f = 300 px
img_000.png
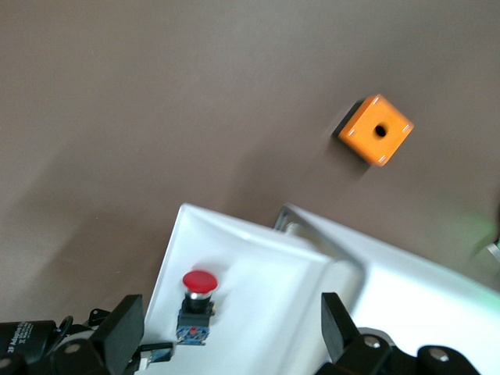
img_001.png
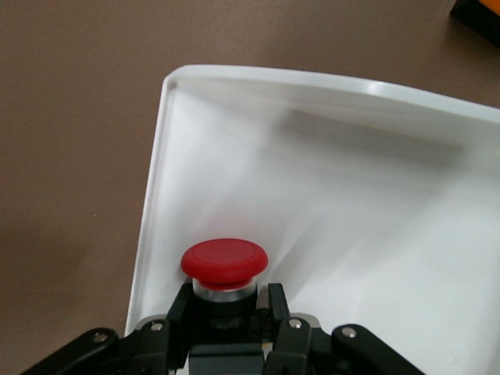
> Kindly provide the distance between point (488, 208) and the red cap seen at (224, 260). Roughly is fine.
Approximately 15 cm.
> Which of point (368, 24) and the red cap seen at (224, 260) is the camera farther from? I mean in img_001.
Point (368, 24).
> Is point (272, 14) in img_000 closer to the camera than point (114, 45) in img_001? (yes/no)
No.
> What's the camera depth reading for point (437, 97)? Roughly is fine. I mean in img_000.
Approximately 51 cm.
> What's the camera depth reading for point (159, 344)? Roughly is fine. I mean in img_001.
Approximately 10 cm.
